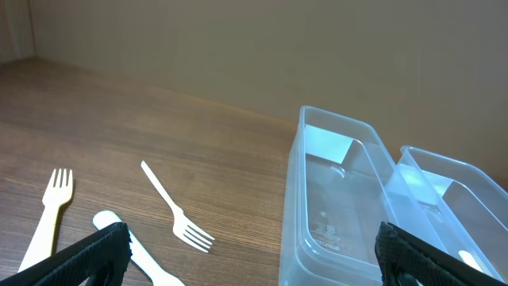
| offset from gripper axis to the white fork handle seen at [40, 250] (centimeters) | left by 19.3 / down by 11.6 |
| range to the white fork handle seen at [40, 250] (centimeters) | 23.0 |
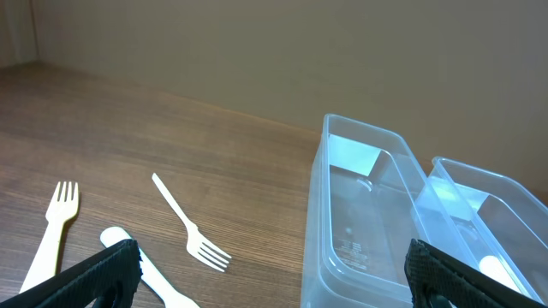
| offset from gripper axis to the white fork handle seen at [43, 269] (centimeters) | left by 19.3 / down by 11.6 |
| range to the white fork handle seen at [43, 269] (centimeters) | 23.0 |
